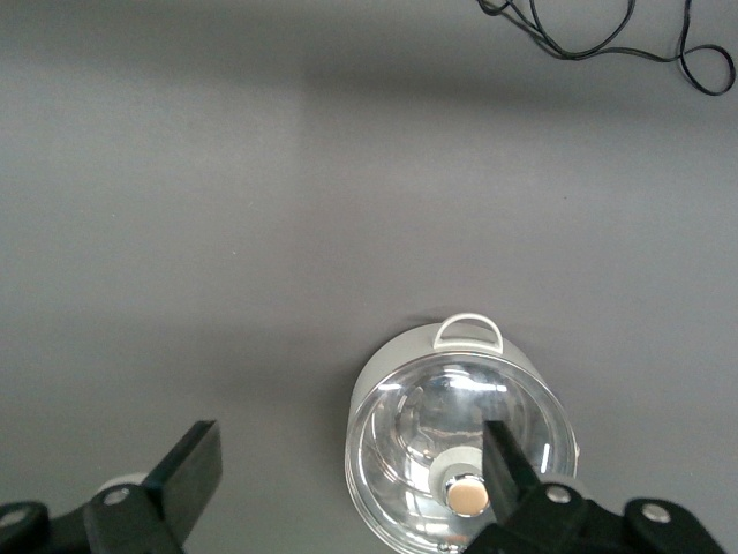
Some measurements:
Question: what is distance between the white pot located at [427, 427] and point [657, 483]
(in mm)
Answer: 327 mm

Question: Which has the larger depth value, point [30, 508] or the white pot located at [427, 427]?
Answer: the white pot located at [427, 427]

Question: How far away from the viewer does point [61, 133] sit? (in mm)
Answer: 563 mm

Question: Give me the depth of point [278, 522]. (in mm)
Answer: 625 mm

Question: From this vantage point, how far off is point [383, 204]? (in mm)
Answer: 561 mm

Question: Report the depth value at point [614, 394]. (in mm)
Answer: 583 mm

Question: Point [341, 117] is how far from the camera? (in mm)
Answer: 549 mm

